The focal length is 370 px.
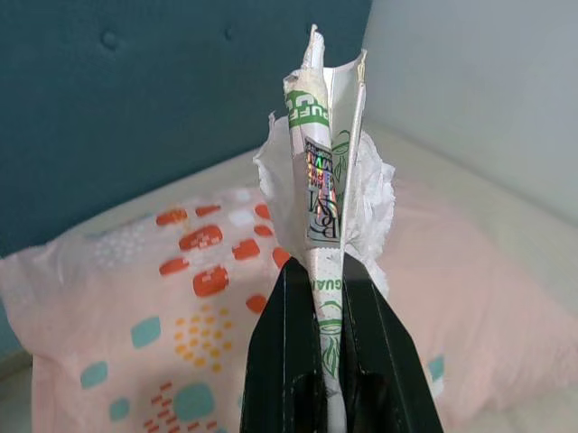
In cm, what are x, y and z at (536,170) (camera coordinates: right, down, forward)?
(54.1, -9.5, 80.4)

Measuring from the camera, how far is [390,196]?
134 millimetres

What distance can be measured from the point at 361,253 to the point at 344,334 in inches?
1.69

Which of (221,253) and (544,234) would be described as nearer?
(221,253)

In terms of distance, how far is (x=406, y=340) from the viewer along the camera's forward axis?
6.9 centimetres

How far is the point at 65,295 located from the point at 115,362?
4.47 inches

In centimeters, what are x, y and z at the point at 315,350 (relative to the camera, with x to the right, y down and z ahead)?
(0.5, 2.5, 6.7)

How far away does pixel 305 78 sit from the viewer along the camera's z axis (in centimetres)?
10.5

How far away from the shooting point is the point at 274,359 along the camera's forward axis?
0.07m

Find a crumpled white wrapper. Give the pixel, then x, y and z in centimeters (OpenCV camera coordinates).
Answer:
[323,171], at (0.9, -1.0, 9.2)

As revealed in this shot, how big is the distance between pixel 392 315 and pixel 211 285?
29.5 cm

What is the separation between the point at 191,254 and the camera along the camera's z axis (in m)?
0.38

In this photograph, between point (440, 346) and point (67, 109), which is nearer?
point (440, 346)

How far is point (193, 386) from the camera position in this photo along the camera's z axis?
0.29m

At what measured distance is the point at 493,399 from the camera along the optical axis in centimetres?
37.0

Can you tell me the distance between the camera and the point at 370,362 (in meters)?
0.07

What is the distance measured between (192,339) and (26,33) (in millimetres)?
431

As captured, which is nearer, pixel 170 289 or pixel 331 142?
pixel 331 142
